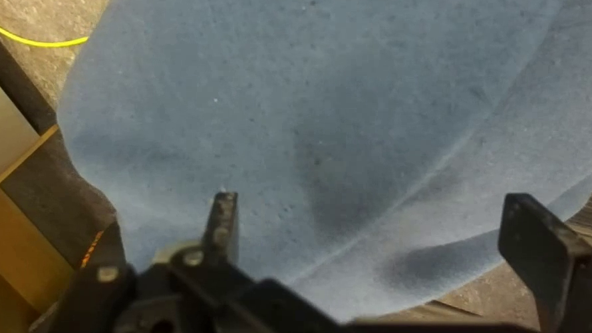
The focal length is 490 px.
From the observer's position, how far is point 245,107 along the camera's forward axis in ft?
0.61

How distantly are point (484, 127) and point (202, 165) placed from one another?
111 millimetres

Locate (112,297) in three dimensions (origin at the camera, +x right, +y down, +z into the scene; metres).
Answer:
(-0.038, 0.027, 0.100)

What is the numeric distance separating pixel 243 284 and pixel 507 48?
0.11 metres

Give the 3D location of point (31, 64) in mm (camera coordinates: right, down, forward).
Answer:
(-753, -289, 1347)

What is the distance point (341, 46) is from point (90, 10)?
121.2 cm

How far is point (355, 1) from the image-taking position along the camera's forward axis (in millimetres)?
159

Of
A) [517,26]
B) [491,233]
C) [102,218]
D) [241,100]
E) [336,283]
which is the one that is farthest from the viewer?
[102,218]

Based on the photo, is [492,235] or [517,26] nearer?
[517,26]

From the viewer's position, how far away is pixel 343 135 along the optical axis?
17.2 cm

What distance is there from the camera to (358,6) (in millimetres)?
159

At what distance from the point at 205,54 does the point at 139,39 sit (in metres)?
0.04

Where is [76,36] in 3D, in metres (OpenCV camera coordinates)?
(-0.578, -0.342, 1.249)

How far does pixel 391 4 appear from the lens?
0.509 ft

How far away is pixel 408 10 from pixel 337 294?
13.7cm

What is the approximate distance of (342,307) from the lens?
24.5 centimetres

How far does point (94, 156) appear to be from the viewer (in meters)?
0.24

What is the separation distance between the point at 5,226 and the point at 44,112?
1.603ft

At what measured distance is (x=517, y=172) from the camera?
0.20m

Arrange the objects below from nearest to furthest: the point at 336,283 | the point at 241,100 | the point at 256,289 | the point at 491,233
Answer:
the point at 256,289, the point at 241,100, the point at 336,283, the point at 491,233

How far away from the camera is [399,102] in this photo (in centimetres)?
16.2
